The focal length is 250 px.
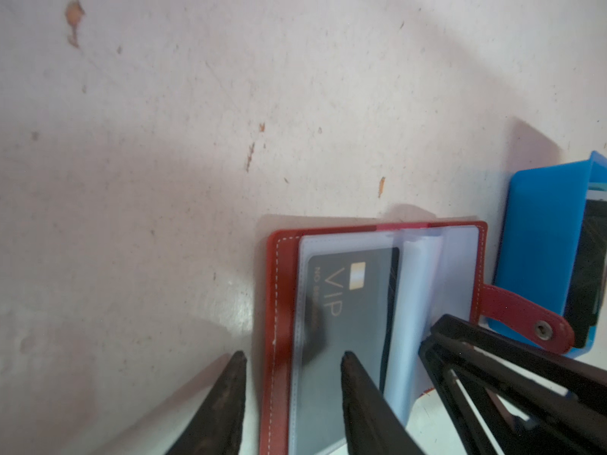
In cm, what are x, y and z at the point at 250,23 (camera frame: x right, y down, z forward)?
(-1.8, -6.5, 8.5)

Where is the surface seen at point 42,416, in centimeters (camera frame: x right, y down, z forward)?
(-7.6, 5.1, 7.1)

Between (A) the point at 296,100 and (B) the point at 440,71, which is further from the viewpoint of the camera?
(B) the point at 440,71

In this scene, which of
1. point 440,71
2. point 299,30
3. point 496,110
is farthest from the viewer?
point 496,110

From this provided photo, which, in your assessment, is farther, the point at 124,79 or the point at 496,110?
the point at 496,110

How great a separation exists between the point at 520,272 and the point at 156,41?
235 millimetres

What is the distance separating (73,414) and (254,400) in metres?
0.060

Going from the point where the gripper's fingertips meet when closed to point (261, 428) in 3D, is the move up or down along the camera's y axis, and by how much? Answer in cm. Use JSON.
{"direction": "down", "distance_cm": 2.7}

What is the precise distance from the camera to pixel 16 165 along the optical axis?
6.2 cm

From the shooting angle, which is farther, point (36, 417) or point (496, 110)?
point (496, 110)

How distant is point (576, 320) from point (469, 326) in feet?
0.331

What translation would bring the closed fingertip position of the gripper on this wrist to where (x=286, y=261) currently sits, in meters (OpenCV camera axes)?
(-0.002, -0.037, 0.003)

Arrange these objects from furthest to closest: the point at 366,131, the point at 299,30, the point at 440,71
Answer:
the point at 440,71
the point at 366,131
the point at 299,30

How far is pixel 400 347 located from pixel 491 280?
0.113 m

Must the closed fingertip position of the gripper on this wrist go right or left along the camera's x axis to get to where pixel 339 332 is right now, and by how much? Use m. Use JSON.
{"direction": "right", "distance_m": 0.020}

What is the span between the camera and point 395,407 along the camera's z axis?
5.39 inches

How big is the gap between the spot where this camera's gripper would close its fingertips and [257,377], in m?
0.021

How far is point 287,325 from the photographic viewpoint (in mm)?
100

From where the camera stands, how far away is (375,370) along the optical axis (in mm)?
128

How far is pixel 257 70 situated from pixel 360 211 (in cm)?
7.1

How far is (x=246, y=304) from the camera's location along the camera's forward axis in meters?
0.099

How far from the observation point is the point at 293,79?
0.096 metres

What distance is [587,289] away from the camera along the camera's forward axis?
17.7cm

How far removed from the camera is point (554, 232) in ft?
0.541

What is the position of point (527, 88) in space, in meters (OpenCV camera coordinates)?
(0.162, -0.094, 0.189)

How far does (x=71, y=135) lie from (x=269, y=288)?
0.075m

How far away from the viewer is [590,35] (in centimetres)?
23.9
